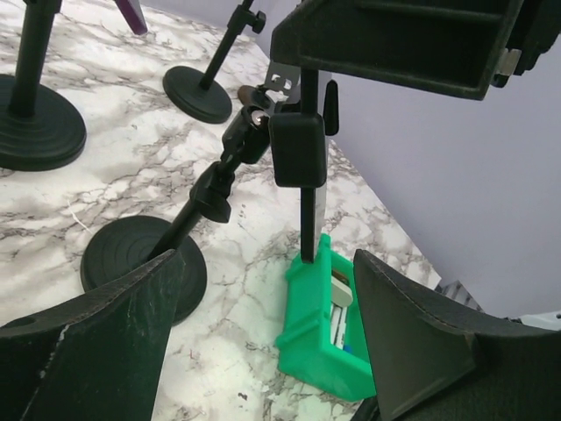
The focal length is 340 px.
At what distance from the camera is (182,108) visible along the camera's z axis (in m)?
0.496

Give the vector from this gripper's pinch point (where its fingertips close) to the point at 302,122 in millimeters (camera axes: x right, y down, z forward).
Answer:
(15, -59, 1)

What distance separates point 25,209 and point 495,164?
694mm

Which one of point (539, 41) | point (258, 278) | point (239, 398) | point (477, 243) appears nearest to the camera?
point (539, 41)

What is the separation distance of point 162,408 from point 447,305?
257 mm

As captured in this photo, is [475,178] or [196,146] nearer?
[196,146]

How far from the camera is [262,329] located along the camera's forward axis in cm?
36.3

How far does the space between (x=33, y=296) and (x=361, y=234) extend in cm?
47.6

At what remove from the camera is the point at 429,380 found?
0.236 feet

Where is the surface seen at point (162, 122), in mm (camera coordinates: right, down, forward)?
(-162, -123, 457)

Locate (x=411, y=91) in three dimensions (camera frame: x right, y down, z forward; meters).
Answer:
(0.254, -0.244, 0.676)

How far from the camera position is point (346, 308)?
0.443m

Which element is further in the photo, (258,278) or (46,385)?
(258,278)

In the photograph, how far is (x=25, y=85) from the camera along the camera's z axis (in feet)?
0.964

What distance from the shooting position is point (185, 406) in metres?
0.274

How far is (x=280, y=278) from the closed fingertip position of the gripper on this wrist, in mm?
280

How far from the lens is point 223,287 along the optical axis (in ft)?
1.193

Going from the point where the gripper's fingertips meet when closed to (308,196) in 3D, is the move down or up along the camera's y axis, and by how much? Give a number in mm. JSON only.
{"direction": "up", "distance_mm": 28}

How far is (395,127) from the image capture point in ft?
2.327

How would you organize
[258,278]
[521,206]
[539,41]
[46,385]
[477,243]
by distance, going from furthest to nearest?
[477,243], [521,206], [258,278], [539,41], [46,385]

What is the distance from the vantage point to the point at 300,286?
1.279 ft

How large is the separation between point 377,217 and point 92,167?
19.93 inches

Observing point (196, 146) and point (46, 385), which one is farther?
point (196, 146)

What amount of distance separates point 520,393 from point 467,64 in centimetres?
10.4

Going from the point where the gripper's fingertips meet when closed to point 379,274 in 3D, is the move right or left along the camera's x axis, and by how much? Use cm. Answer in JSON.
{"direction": "right", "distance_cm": 3.8}

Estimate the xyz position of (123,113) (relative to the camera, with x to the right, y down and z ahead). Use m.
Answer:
(-0.199, -0.125, 0.423)

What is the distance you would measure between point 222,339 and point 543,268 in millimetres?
599
